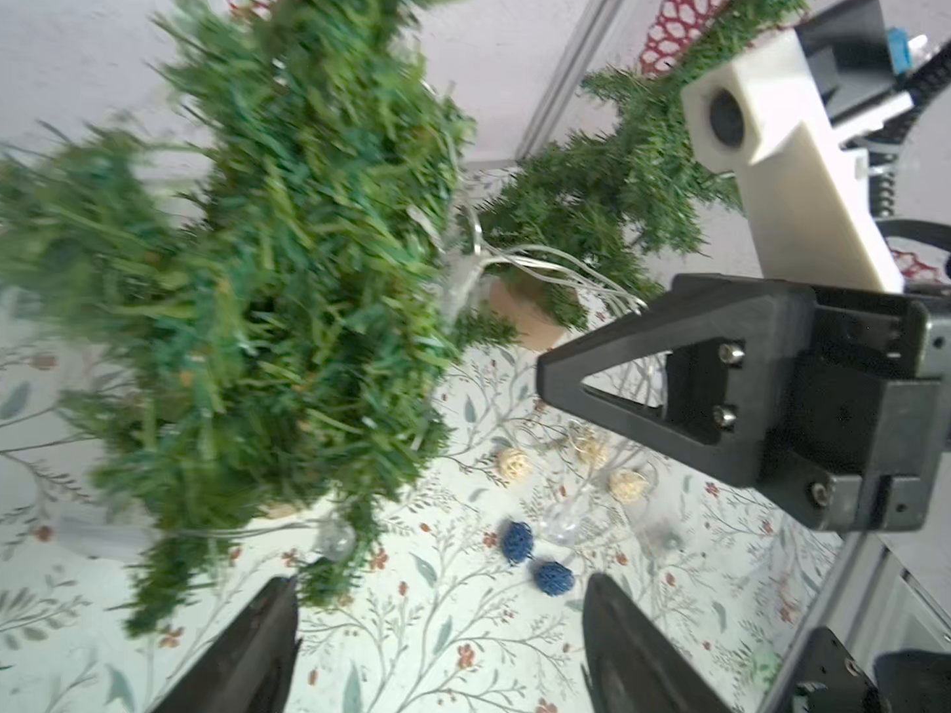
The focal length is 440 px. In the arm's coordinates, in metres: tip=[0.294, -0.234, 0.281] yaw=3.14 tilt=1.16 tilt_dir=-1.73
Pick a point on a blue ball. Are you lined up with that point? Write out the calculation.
Blue ball: pixel (516, 543)
Where the gripper would land if it went straight down: (309, 678)
Error right in the picture ≈ 0.156 m
Error up in the picture ≈ 0.091 m
Picture right, in the arm's axes = (cos(yaw), sin(yaw)) = (cos(3.14), sin(3.14)) = (-1.000, 0.002)
Picture up, in the arm's axes = (-sin(yaw), cos(yaw)) = (-0.002, -1.000)
Move = error right × picture right + error up × picture up = 0.156 × (-1.000, 0.002) + 0.091 × (-0.002, -1.000) = (-0.156, -0.091) m
New position = tip + move = (0.294, -0.234) + (-0.156, -0.091) = (0.138, -0.325) m
Distance to move = √((-0.156)² + (-0.091)²) = 0.181 m
Lined up (within 0.02 m)? 0.181 ≥ 0.02, so no
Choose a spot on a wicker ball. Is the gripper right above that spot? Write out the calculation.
Wicker ball: pixel (630, 486)
Where the gripper would land if it went straight down: (309, 678)
Error right in the picture ≈ 0.306 m
Error up in the picture ≈ 0.162 m
Picture right, in the arm's axes = (cos(yaw), sin(yaw)) = (cos(3.14), sin(3.14)) = (-1.000, 0.002)
Picture up, in the arm's axes = (-sin(yaw), cos(yaw)) = (-0.002, -1.000)
Move = error right × picture right + error up × picture up = 0.306 × (-1.000, 0.002) + 0.162 × (-0.002, -1.000) = (-0.306, -0.161) m
New position = tip + move = (0.294, -0.234) + (-0.306, -0.161) = (-0.012, -0.395) m
Distance to move = √((-0.306)² + (-0.161)²) = 0.346 m
Lined up (within 0.02 m)? 0.346 ≥ 0.02, so no
